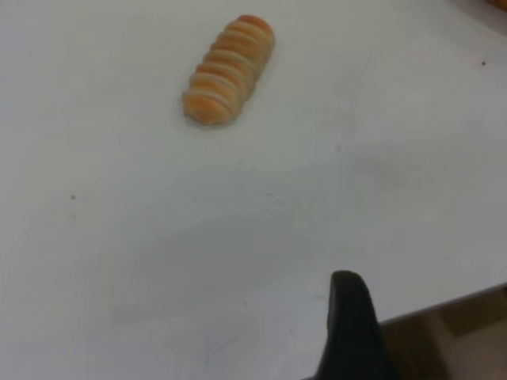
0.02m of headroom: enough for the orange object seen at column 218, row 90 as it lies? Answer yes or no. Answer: no
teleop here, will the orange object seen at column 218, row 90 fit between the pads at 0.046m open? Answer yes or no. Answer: no
